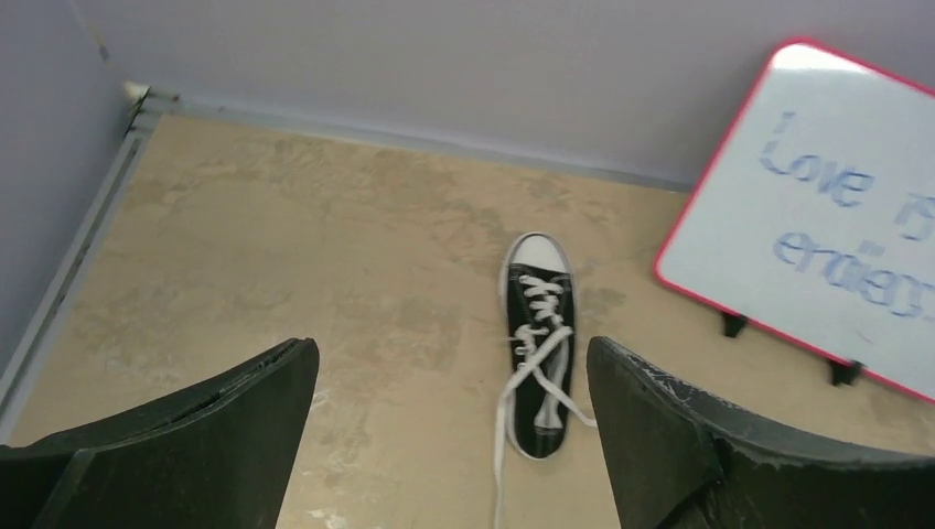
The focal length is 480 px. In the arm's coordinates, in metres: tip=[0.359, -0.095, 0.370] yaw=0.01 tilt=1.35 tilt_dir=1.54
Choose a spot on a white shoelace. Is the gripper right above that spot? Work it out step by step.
White shoelace: pixel (544, 289)
Spot straight below the gripper: (394, 476)
Gap right in the picture ≈ 0.146 m
Gap up in the picture ≈ 0.192 m
Picture right, in the arm's axes = (cos(yaw), sin(yaw)) = (cos(0.01), sin(0.01)) = (1.000, 0.010)
Picture up, in the arm's axes = (-sin(yaw), cos(yaw)) = (-0.010, 1.000)
Move = gap right · picture right + gap up · picture up = 0.146 · (1.000, 0.010) + 0.192 · (-0.010, 1.000) = (0.144, 0.193) m
New position = tip + move = (0.359, -0.095) + (0.144, 0.193) = (0.503, 0.098) m
Length of the move = √(0.144² + 0.193²) = 0.241 m
Lined up (within 0.02 m)? 0.241 ≥ 0.02, so no
